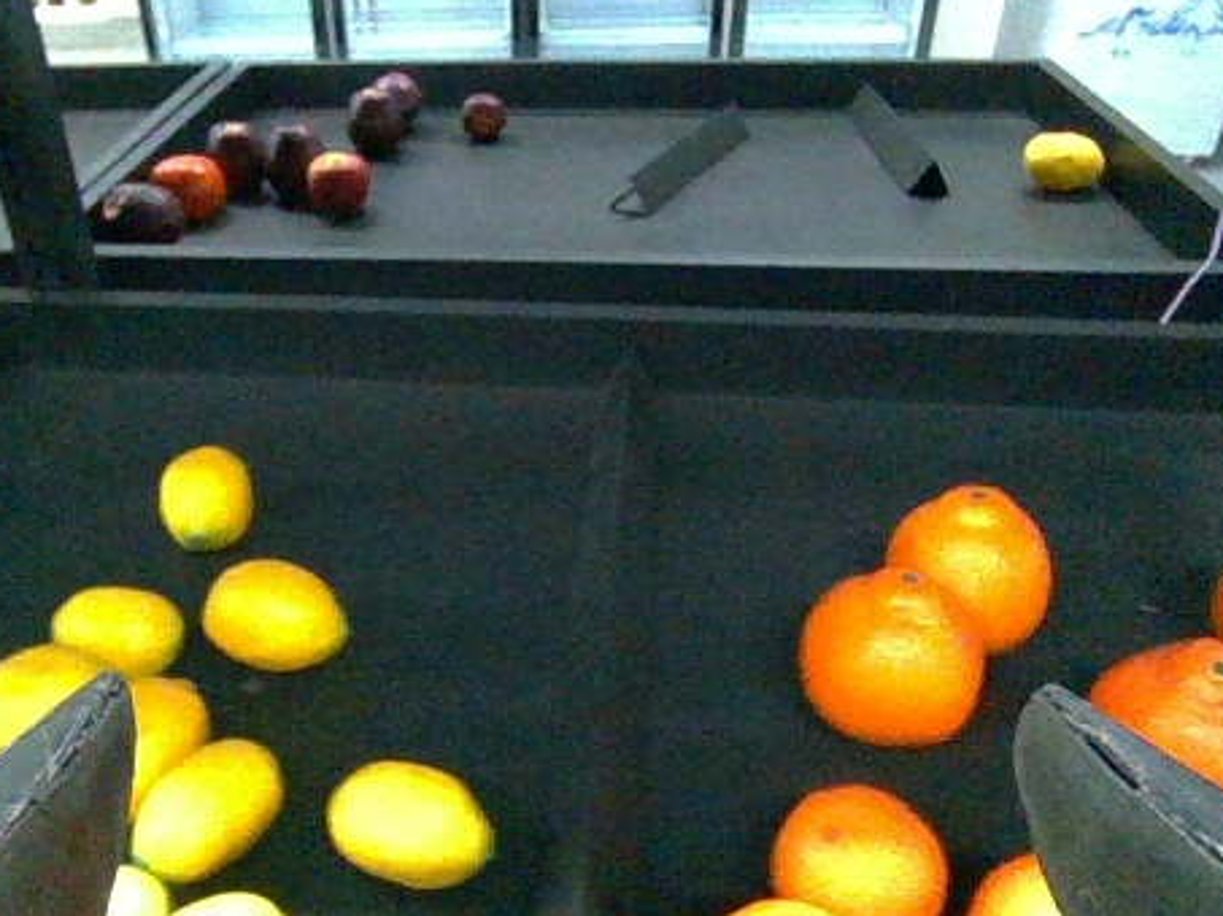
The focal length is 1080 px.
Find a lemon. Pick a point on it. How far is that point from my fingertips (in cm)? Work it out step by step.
Where the fingertips would meet: at (571, 720), depth ~ 10.0 cm
Lemon: at (409, 822), depth ~ 50.9 cm
Forward = object depth - fingertip depth = 50.9 - 10.0 = 40.9 cm
Right of the fingertips ~ -4.5 cm
Down from the fingertips ~ 14.1 cm
Straight-line distance = sqrt(forward**2 + right**2 + down**2) = sqrt(40.9**2 + (-4.5)**2 + 14.1**2) = 43.5 cm
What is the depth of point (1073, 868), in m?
0.092
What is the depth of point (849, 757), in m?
0.583
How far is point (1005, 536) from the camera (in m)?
0.620
